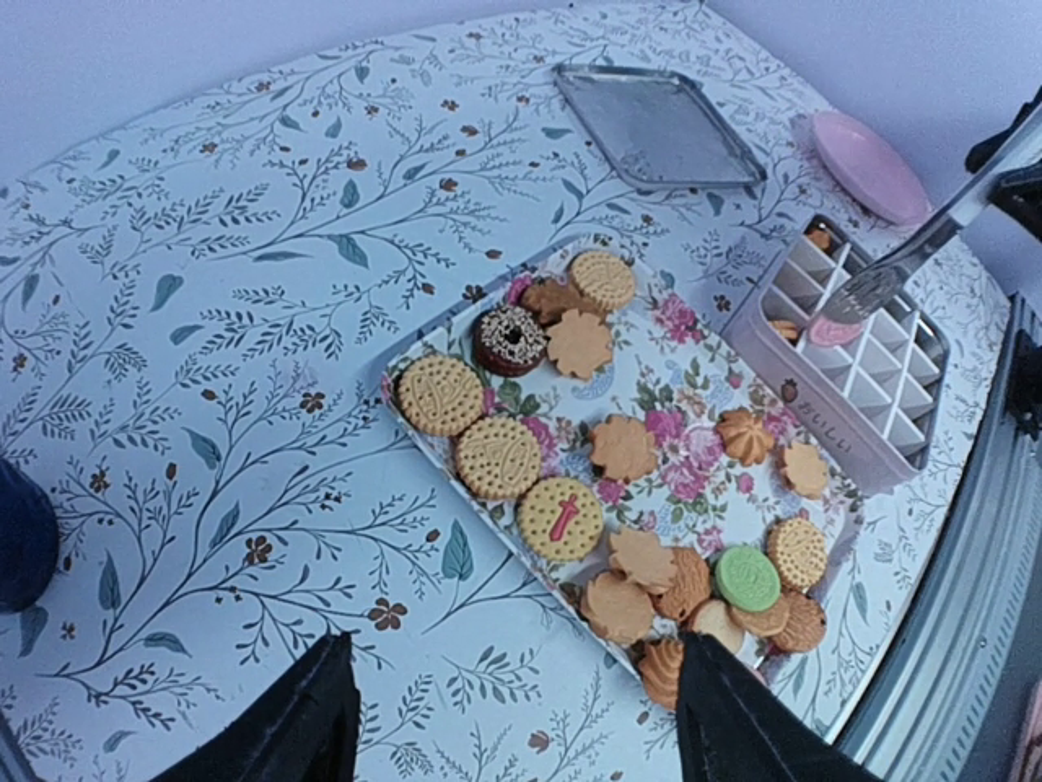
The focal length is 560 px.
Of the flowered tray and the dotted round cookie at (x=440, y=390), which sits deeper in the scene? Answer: The flowered tray
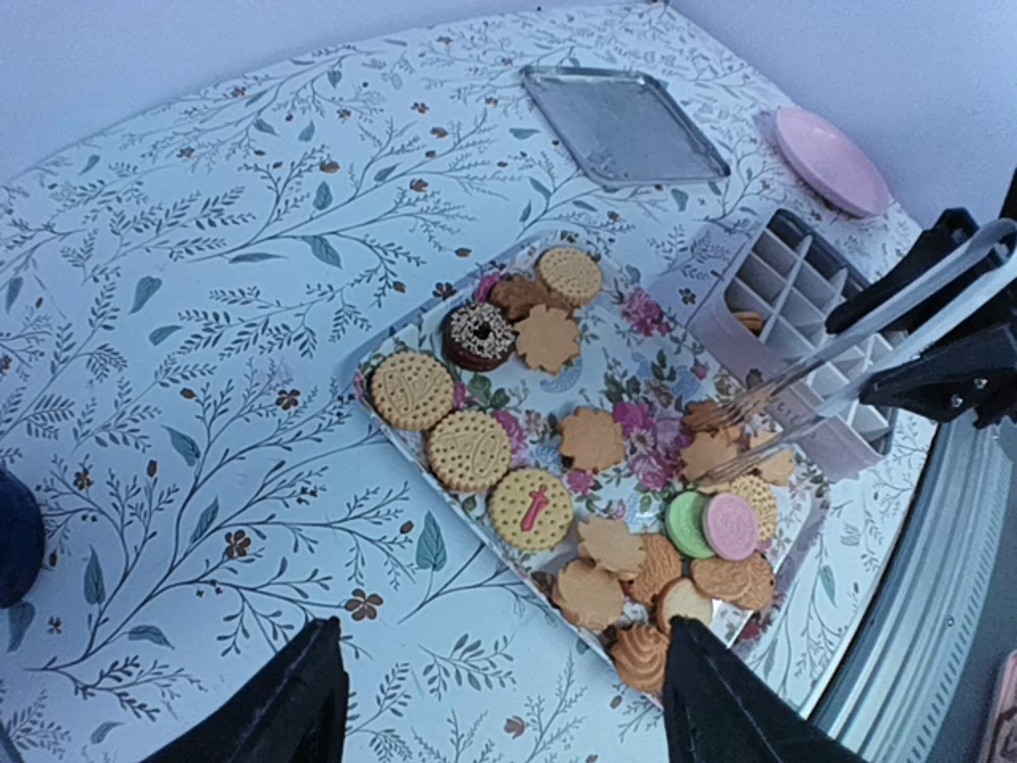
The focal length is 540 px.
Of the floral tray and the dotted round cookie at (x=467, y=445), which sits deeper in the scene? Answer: The floral tray
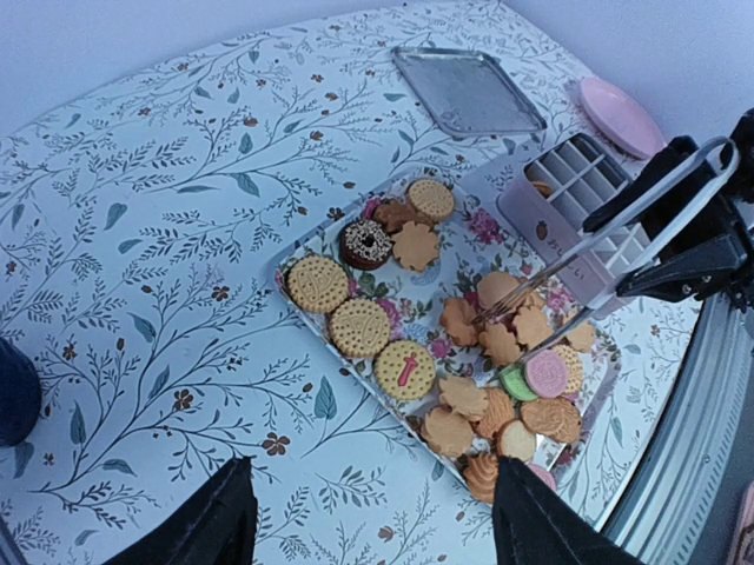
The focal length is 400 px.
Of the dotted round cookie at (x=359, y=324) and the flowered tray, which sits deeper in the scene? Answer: The flowered tray
